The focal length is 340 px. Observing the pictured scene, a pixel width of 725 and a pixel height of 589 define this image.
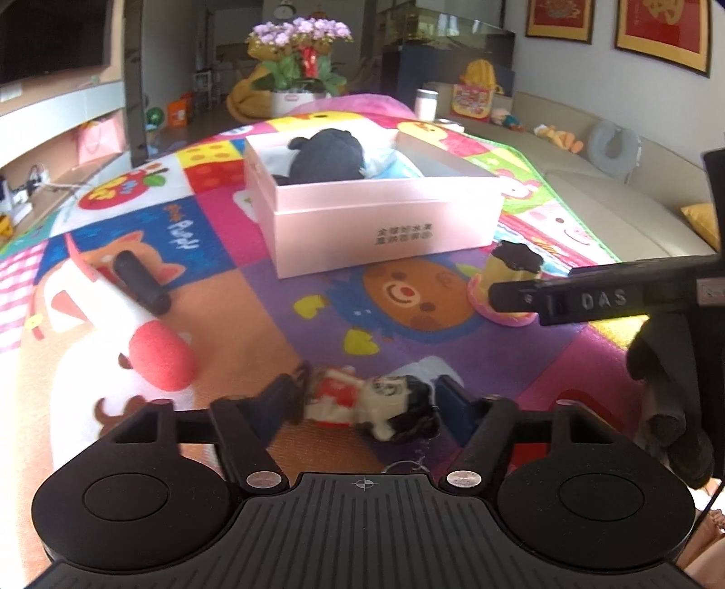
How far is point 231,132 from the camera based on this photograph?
54.9 centimetres

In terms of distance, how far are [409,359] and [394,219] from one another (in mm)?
106

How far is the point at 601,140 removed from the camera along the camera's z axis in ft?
4.23

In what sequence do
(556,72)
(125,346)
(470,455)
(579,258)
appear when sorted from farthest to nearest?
(556,72) > (579,258) > (125,346) > (470,455)

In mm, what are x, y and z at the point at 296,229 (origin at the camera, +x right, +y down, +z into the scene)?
(-43, -46, 215)

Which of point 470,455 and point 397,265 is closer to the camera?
point 470,455

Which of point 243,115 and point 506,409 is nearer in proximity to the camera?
point 506,409

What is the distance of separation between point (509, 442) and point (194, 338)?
6.99 inches

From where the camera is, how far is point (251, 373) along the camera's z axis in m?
0.17

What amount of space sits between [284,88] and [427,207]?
3.954ft

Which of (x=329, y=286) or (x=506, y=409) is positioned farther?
(x=329, y=286)

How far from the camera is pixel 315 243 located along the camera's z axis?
0.23m

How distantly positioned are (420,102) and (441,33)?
1.88 m

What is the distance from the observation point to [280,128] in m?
0.57

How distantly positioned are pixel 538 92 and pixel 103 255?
2.62 m

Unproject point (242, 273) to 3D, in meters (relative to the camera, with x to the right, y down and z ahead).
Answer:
(-0.089, -0.019, 0.239)

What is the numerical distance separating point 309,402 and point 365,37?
571.6 cm

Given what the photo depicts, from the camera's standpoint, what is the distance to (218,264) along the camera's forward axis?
0.807 ft

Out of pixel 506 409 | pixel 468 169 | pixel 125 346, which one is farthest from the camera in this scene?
pixel 468 169

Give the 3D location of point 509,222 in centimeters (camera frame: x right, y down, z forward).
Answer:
(19.3, -10.1, 41.3)

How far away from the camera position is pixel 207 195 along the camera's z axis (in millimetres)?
355

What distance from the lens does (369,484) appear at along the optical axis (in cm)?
6.0

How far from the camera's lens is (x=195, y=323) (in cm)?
19.5
